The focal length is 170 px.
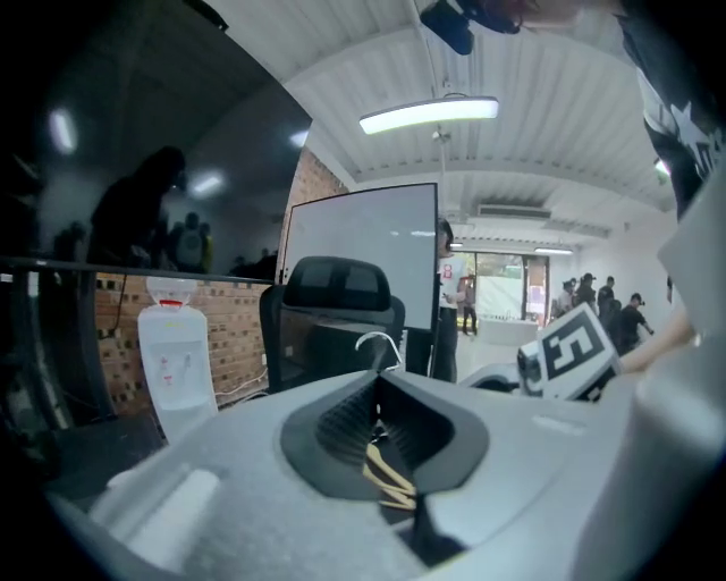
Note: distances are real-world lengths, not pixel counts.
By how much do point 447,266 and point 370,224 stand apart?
0.631m

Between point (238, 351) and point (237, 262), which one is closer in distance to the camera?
point (237, 262)

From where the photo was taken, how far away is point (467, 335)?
391.0cm

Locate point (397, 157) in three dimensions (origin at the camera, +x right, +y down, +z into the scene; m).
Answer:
(0.376, -1.775, 1.943)

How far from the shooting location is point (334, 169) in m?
1.814

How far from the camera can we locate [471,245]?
4.587 metres

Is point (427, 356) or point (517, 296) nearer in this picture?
point (427, 356)

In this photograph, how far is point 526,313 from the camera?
3926 millimetres

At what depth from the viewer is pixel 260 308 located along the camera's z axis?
48.6cm

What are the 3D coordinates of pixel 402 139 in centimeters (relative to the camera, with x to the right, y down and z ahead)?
(38.4, -177.6, 161.4)

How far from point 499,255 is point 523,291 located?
49.66 inches

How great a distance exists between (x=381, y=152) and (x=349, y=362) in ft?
8.042

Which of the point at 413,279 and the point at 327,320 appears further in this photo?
the point at 413,279

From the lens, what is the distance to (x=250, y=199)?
384mm

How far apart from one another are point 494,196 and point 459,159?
3.712 ft

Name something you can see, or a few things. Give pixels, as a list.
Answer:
- metal hook (389, 345)

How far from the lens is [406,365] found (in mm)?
1223

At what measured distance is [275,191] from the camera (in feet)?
1.492
